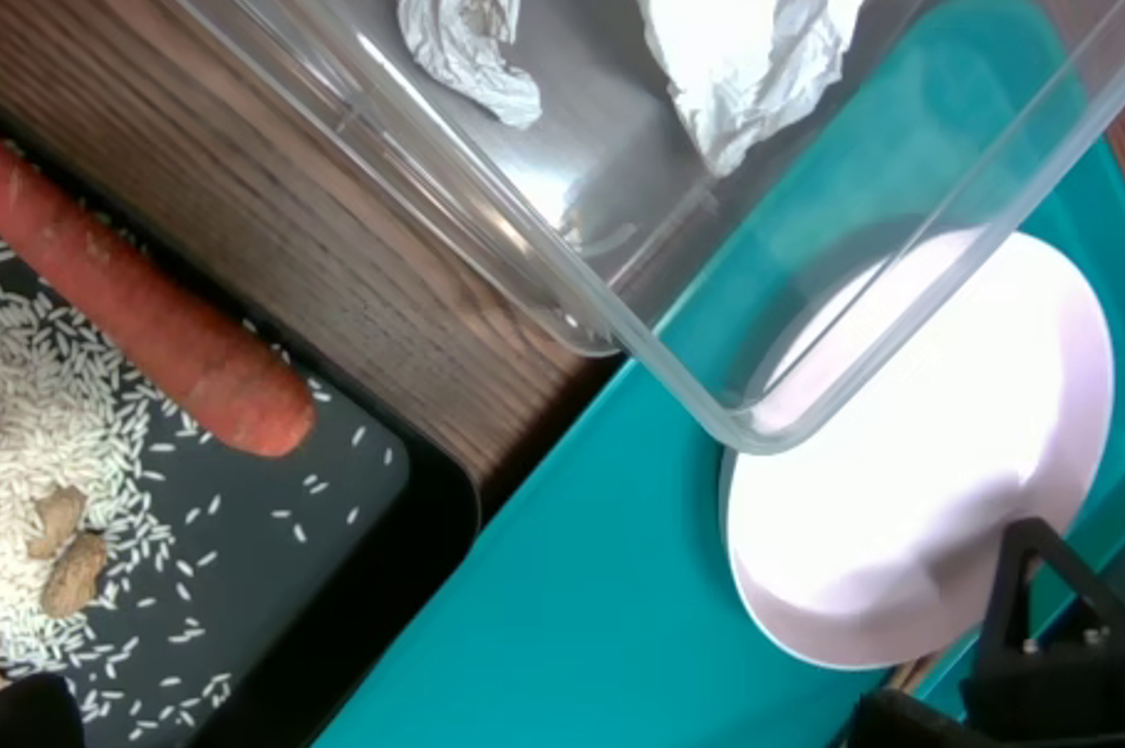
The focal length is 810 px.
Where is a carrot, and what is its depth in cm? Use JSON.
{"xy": [184, 343], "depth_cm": 21.1}
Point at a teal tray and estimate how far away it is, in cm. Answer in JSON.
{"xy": [581, 731], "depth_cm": 34.1}
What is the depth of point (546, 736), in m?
0.335
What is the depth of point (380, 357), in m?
0.257
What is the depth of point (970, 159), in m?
0.302
